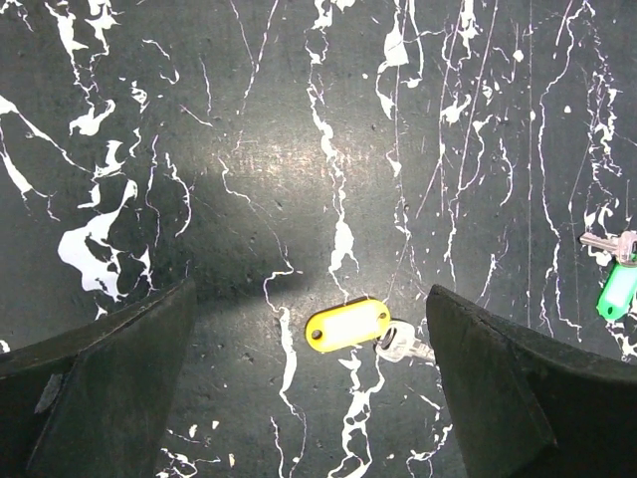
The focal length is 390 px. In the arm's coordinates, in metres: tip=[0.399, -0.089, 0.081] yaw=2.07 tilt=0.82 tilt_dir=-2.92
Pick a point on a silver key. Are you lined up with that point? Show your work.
Silver key: pixel (399, 344)
Going straight down, the gripper lands at: (276, 266)
Gap right in the image ≈ 0.073 m
Gap up in the image ≈ -0.049 m
Image right, in the arm's axes = (cos(yaw), sin(yaw)) = (cos(2.07), sin(2.07)) = (-0.479, 0.878)
Image up, in the arm's axes = (-sin(yaw), cos(yaw)) = (-0.878, -0.479)
Move = gap right × image right + gap up × image up = 0.073 × (-0.479, 0.878) + (-0.049) × (-0.878, -0.479) = (0.008, 0.088) m
Goal = tip + move = (0.399, -0.089) + (0.008, 0.088) = (0.407, -0.001) m
Distance to move = √(0.008² + 0.088²) = 0.088 m
Lined up (within 0.02 m)? 0.088 ≥ 0.02, so no
